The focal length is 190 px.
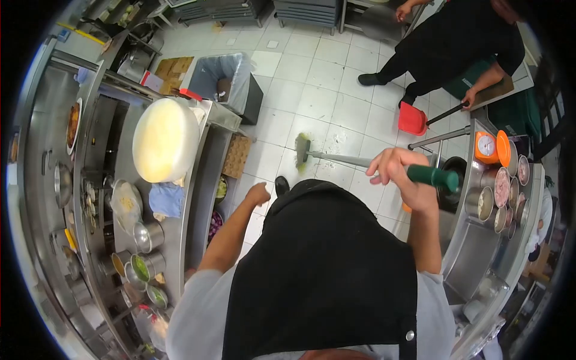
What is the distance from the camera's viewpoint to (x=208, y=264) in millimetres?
412

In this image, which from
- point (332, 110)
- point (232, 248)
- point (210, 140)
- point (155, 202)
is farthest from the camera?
point (332, 110)

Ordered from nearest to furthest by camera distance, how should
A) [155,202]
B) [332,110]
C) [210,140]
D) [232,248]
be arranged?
[232,248], [155,202], [210,140], [332,110]

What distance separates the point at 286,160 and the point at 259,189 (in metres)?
0.871

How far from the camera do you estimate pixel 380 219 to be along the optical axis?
148.4 cm

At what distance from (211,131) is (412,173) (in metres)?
1.077

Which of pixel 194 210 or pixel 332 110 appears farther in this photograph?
pixel 332 110

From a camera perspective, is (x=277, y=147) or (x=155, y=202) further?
(x=277, y=147)

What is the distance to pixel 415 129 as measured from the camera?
1252 mm

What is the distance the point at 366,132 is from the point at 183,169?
1.393m

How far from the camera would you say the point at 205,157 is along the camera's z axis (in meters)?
1.021

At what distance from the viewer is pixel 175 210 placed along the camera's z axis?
2.337ft

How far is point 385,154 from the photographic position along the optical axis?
0.262 m

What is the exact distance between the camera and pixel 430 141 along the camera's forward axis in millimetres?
1133

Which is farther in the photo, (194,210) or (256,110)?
(256,110)

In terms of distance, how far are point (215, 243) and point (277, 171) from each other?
112.1 centimetres

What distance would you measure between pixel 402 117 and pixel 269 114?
3.777 ft

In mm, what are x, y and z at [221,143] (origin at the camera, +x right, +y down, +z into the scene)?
(-422, -228, 1052)

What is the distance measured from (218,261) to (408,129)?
1585mm

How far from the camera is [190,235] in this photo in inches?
40.91

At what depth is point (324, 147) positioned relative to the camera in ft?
4.920

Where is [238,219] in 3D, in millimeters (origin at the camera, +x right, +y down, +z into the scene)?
(-158, 116, 540)

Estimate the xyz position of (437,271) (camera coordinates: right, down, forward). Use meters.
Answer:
(0.335, 0.205, 0.285)
